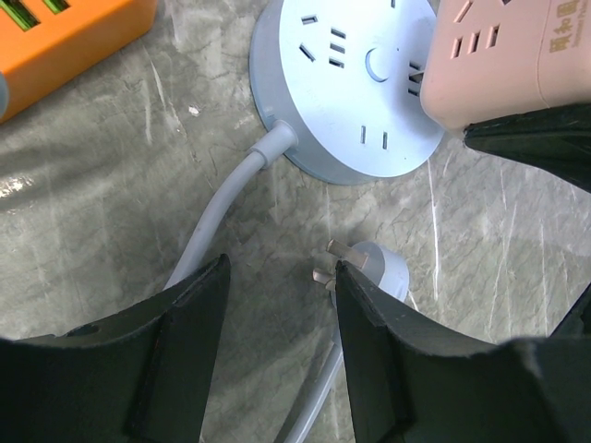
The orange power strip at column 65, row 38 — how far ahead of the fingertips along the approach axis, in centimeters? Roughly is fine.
2
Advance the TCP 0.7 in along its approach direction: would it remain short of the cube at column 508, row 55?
Yes.
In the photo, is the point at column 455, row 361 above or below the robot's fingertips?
Below.
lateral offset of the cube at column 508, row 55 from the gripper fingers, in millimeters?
right by 73
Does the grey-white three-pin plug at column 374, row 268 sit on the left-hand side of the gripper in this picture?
No.
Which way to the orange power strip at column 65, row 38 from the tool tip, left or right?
left
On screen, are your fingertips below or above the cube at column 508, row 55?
Below.
